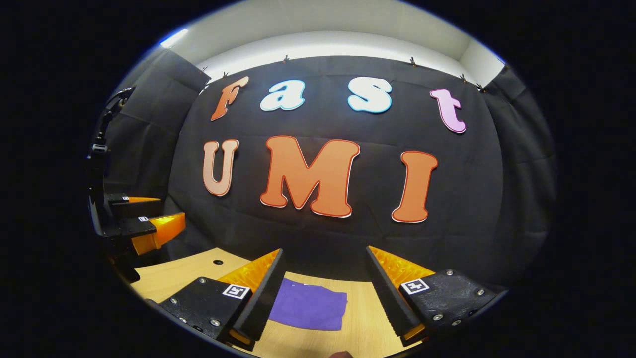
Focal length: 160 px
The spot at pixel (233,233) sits 26.6 in from the camera.
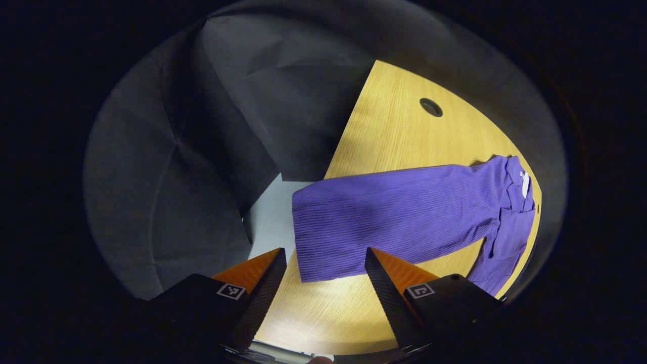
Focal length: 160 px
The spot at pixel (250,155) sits 23.7 in from the camera.
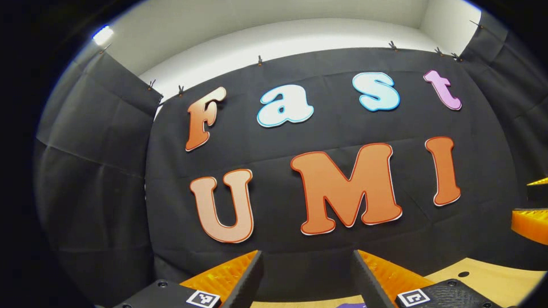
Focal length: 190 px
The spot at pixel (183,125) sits 35.8 in from the camera.
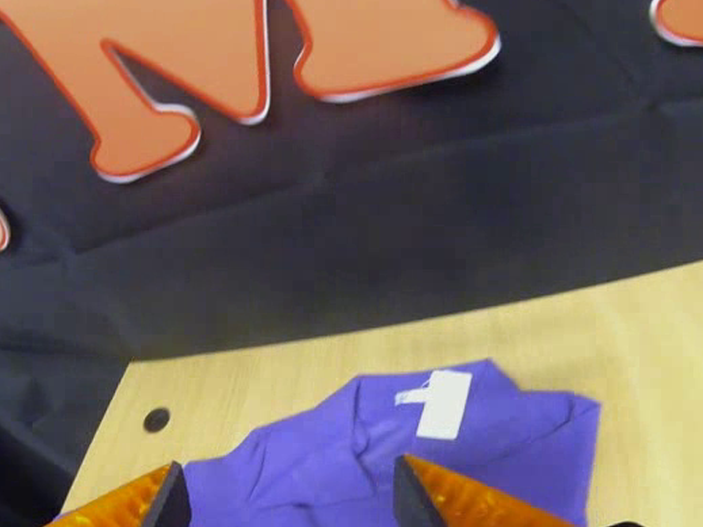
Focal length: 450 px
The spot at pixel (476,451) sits 16.3 in from the camera.
